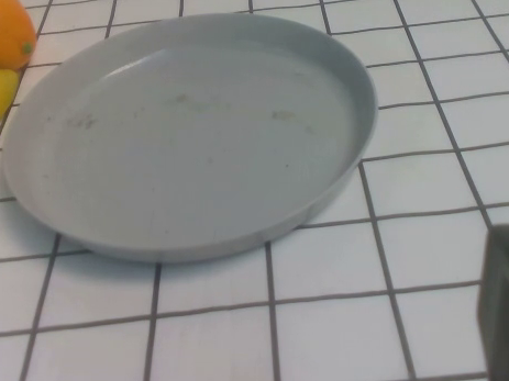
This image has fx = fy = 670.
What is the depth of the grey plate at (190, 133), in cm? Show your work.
True size ≈ 19.0 cm
Edge pixels: (3, 172), (378, 106)
Apparent size = sqrt((378 - 3)^2 + (172 - 106)^2) = 381 px
Distance = focal length * true size / apparent size = 670 * 19.0 / 381 = 33.4 cm
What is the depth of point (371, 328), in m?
0.265
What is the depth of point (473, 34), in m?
0.410
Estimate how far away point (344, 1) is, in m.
0.450
